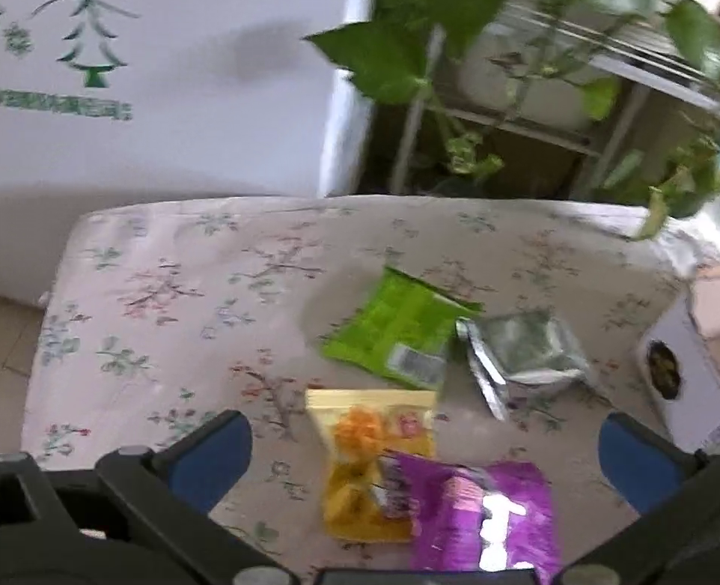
The picture puts the point at (697, 111) at a depth of 40.3 cm.
The picture puts the point at (344, 478) at a depth of 26.3 cm.
The 3D distance between the point at (249, 344) and the point at (697, 111) comes to 41.1 cm.
The depth of the point at (706, 180) is 41.0 cm.
The point at (249, 344) is at a depth of 32.4 cm.
The point at (83, 285) appears at a camera distance of 33.5 cm.
The picture puts the point at (385, 291) at a depth of 35.0 cm.
The actual distance between the point at (706, 180) and the point at (385, 291) is close to 30.5 cm.
